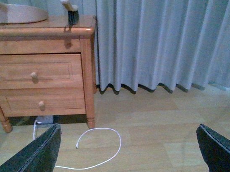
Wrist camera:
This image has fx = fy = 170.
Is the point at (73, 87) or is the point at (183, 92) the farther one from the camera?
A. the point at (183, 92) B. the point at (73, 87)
A.
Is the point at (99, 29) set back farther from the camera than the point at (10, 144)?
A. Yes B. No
A.
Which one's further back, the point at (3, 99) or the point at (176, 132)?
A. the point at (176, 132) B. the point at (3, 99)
A.
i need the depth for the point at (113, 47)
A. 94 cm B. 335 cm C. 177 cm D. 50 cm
A.
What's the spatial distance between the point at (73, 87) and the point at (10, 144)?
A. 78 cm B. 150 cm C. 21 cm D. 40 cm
D.
